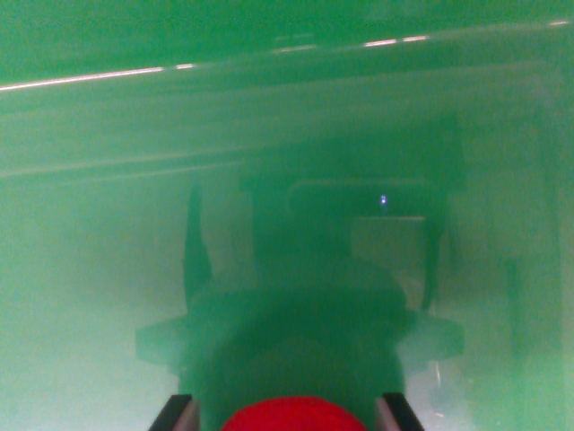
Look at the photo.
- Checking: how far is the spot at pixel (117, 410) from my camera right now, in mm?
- about 193 millimetres
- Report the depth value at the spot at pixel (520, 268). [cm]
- about 18 centimetres
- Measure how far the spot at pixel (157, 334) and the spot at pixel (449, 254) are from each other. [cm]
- about 10 centimetres
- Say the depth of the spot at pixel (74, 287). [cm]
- about 19 centimetres
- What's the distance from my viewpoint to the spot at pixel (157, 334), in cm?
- about 19 centimetres
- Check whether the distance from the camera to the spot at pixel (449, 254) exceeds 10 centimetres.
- yep
